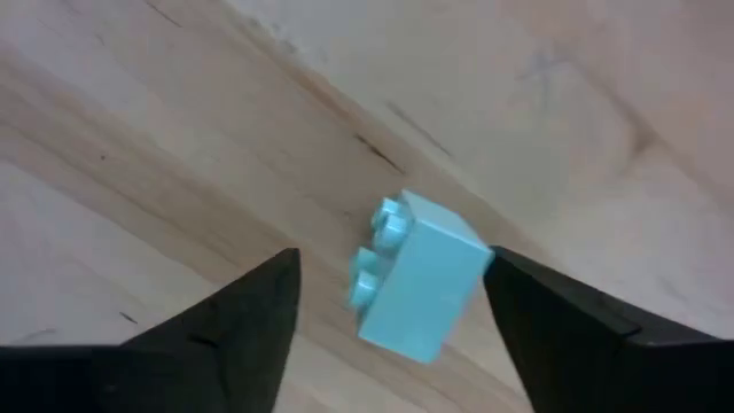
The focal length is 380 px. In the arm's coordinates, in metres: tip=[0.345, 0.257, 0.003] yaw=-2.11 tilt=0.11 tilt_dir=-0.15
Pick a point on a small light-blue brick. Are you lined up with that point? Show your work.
Small light-blue brick: at (414, 275)
Going straight down, the gripper lands at: (402, 268)
Gap right in the picture ≈ 0.001 m
Gap up in the picture ≈ 0.010 m
Picture right, in the arm's axes = (cos(yaw), sin(yaw)) = (cos(-2.11), sin(-2.11)) = (-0.513, -0.858)
Picture up, in the arm's axes = (-sin(yaw), cos(yaw)) = (0.858, -0.513)
Move = gap right × picture right + gap up × picture up = 0.001 × (-0.513, -0.858) + 0.010 × (0.858, -0.513) = (0.008, -0.006) m
Target = tip + move = (0.345, 0.257) + (0.008, -0.006) = (0.353, 0.251) m
Distance to move = √(0.008² + (-0.006)²) = 0.010 m
Lined up (within 0.02 m)? 0.010 < 0.02, so yes
